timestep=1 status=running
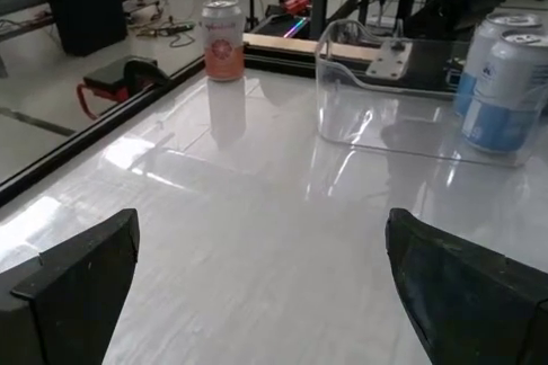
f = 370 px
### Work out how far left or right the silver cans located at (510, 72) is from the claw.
Right by 27.3cm.

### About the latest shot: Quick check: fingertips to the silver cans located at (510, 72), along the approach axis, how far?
28.1cm.

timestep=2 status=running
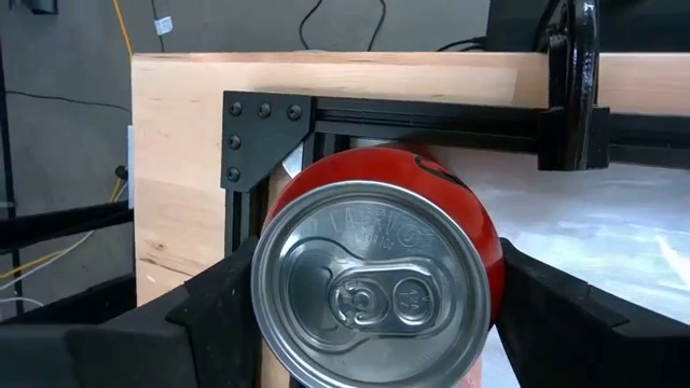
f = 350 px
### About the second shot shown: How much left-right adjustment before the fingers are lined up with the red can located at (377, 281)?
Left by 0.3cm.

